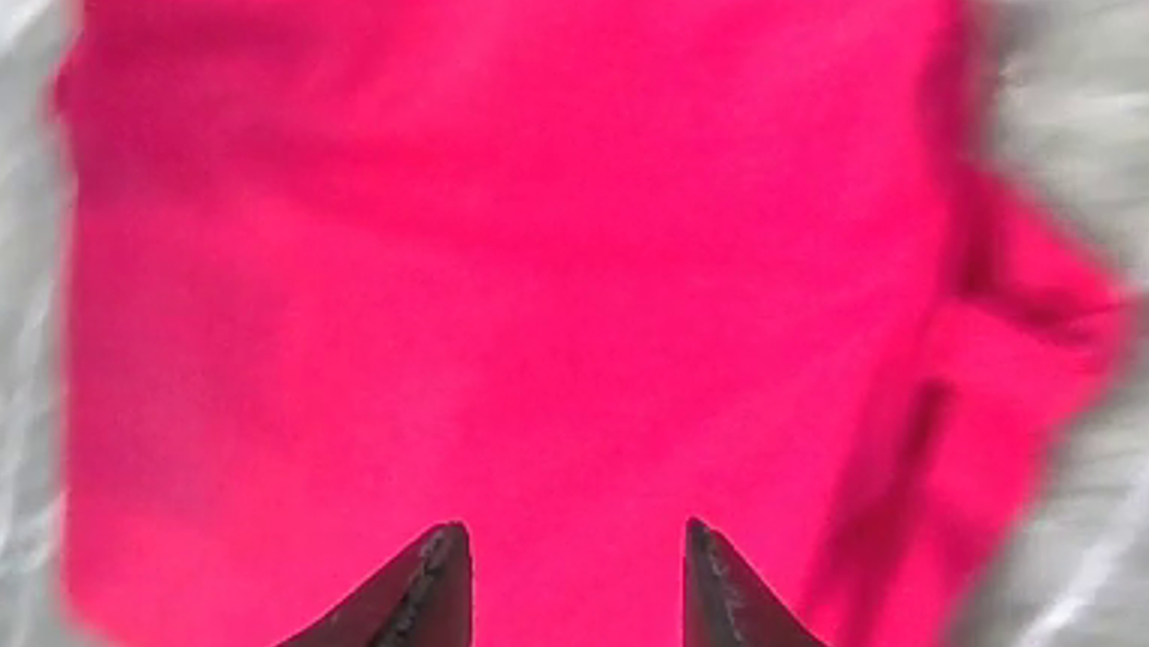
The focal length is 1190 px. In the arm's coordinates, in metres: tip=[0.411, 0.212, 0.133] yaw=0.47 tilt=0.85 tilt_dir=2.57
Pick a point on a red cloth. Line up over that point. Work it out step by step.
Red cloth: at (572, 245)
Going straight down, the gripper lands at: (832, 428)
Gap right in the picture ≈ -0.059 m
Gap up in the picture ≈ 0.033 m
Picture right, in the arm's axes = (cos(yaw), sin(yaw)) = (cos(0.47), sin(0.47)) = (0.892, 0.453)
Picture up, in the arm's axes = (-sin(yaw), cos(yaw)) = (-0.453, 0.892)
Move = gap right × picture right + gap up × picture up = -0.059 × (0.892, 0.453) + 0.033 × (-0.453, 0.892) = (-0.068, 0.003) m
New position = tip + move = (0.411, 0.212) + (-0.068, 0.003) = (0.343, 0.215) m
Length of the move = √((-0.068)² + 0.003²) = 0.068 m
Lined up before the move (within 0.02 m)? 0.068 ≥ 0.02, so no
